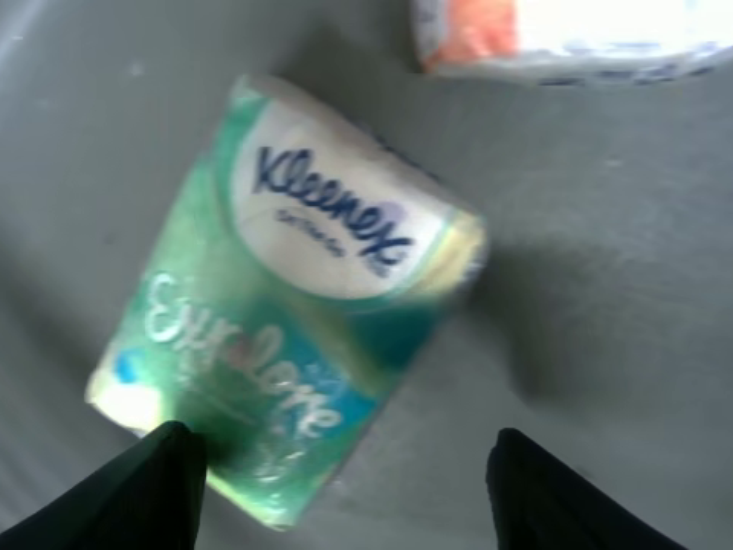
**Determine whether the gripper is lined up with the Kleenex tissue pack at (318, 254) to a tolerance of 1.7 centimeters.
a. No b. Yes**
a.

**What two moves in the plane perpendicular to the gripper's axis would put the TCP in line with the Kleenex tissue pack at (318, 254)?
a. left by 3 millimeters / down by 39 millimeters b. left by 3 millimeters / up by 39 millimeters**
b.

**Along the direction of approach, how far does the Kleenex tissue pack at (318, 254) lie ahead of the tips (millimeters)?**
6 millimeters

